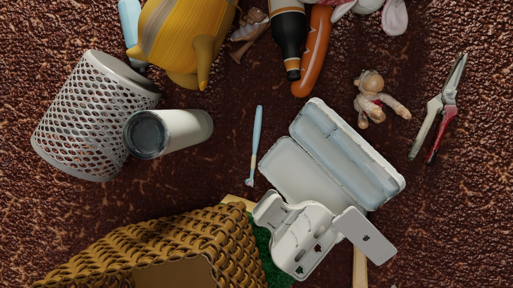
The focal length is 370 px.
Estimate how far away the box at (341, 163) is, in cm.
63.1
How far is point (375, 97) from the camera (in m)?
0.580
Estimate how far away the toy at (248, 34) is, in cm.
64.2
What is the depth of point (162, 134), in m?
0.557
